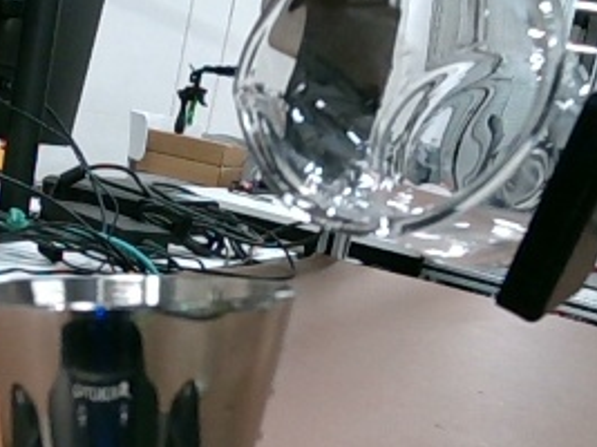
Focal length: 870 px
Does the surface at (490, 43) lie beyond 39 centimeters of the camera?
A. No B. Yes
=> A.
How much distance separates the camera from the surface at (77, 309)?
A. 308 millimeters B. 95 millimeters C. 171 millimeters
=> B.
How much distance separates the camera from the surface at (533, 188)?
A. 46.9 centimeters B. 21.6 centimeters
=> B.
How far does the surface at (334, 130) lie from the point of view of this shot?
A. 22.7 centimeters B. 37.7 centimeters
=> A.
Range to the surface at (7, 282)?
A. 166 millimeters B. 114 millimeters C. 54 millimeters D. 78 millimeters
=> B.
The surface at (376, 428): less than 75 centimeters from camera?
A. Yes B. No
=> A.
